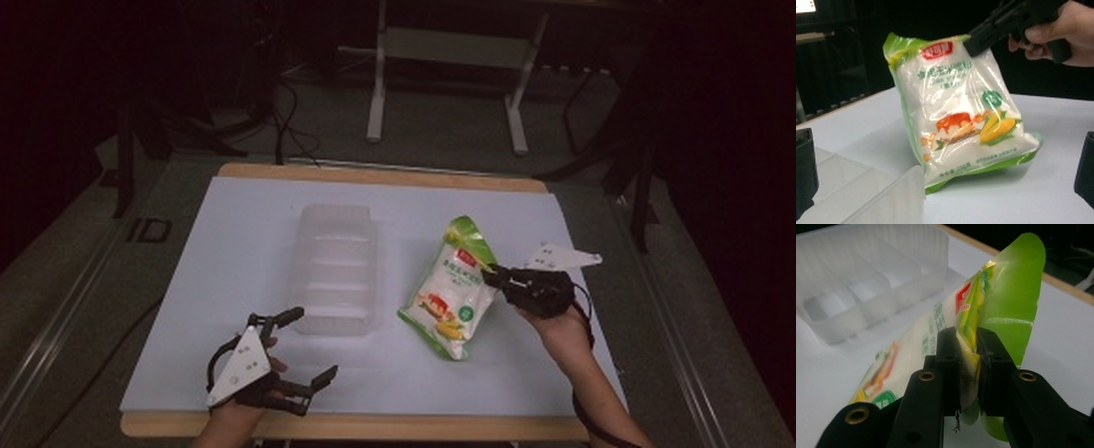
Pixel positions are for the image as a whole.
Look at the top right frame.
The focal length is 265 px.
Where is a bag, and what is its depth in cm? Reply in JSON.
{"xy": [962, 106], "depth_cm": 31.3}
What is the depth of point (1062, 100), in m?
0.525
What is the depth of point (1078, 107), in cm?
48.2
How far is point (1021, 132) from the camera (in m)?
0.300
